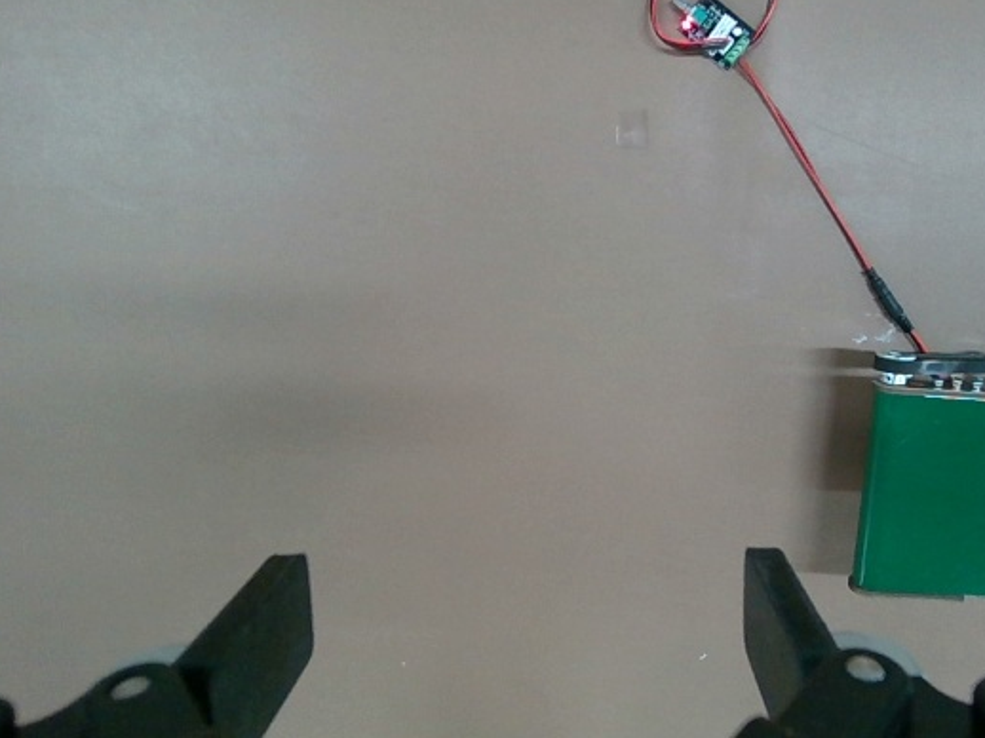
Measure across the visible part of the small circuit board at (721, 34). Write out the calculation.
Physical size ≈ 5.2 cm
Edges: (691, 5), (741, 54)
Size in pixels = √((741 − 691)² + (54 − 5)²) = 70 px
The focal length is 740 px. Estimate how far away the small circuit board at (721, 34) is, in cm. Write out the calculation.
Depth = focal length × physical size ÷ size in pixels = 740 × 5.2 ÷ 70 = 55.0 cm
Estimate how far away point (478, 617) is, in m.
0.606
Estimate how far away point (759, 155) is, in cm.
56.9
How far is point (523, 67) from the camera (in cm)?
55.7
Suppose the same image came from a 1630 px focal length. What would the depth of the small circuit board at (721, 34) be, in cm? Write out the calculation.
Depth = focal length × physical size ÷ size in pixels = 1630 × 5.2 ÷ 70 = 121.1 cm
